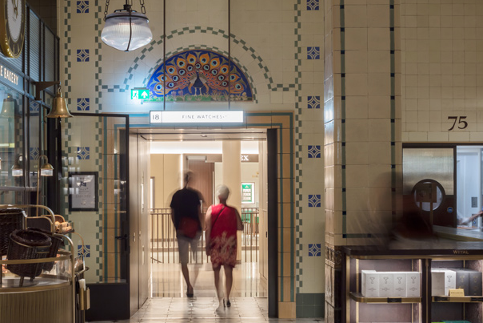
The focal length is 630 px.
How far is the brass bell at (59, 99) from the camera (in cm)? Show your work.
Endpoints: (60, 84), (60, 117)
Physical size: about 34.2 cm
Size in pixels = 117 - 84 = 33 px
Depth = focal length * physical size / size in pixels = 630 * 34.2 / 33 = 652.9 cm
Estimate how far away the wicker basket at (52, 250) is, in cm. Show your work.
Endpoints: (32, 227), (49, 271)
Physical size: about 27.5 cm
Size in pixels = sqrt((49 - 32)^2 + (271 - 227)^2) = 47 px
Depth = focal length * physical size / size in pixels = 630 * 27.5 / 47 = 368.6 cm
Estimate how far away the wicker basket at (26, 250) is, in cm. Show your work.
Endpoints: (20, 229), (20, 287)
Physical size: about 32.4 cm
Size in pixels = 287 - 229 = 58 px
Depth = focal length * physical size / size in pixels = 630 * 32.4 / 58 = 351.9 cm
